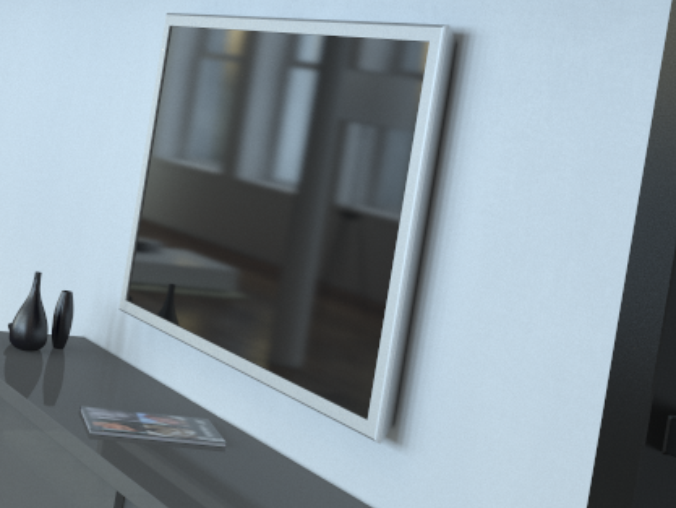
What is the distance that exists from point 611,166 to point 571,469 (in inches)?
19.9

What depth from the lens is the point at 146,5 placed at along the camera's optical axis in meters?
4.09

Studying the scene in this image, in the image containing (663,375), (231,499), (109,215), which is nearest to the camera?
(663,375)

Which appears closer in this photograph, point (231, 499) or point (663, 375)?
point (663, 375)

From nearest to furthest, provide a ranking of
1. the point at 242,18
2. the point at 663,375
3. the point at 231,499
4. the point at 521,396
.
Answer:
the point at 663,375 < the point at 521,396 < the point at 231,499 < the point at 242,18

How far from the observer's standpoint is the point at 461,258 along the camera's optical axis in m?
2.71

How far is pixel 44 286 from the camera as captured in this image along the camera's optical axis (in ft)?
14.9

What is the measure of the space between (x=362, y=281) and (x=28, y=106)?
2328 millimetres

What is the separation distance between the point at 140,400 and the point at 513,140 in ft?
4.35

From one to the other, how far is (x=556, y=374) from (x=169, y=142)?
158 centimetres

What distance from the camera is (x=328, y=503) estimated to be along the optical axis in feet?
9.39

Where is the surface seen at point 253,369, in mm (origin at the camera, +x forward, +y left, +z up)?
(3219, 188, -254)

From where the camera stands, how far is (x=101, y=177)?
4.25 metres

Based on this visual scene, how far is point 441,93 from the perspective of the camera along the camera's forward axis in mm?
2753

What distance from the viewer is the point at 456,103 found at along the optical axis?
2768 millimetres

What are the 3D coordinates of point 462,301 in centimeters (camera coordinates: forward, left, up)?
(270, -23, -9)

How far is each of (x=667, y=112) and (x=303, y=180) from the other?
5.37 ft

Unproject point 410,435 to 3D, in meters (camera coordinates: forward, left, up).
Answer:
(2.80, -0.14, -0.35)

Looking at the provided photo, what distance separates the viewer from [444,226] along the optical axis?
2.76 metres

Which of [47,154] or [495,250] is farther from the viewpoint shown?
[47,154]

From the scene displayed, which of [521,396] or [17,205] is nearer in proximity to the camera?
[521,396]

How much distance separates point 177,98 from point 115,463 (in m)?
1.15

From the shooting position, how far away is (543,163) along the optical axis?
2.53m
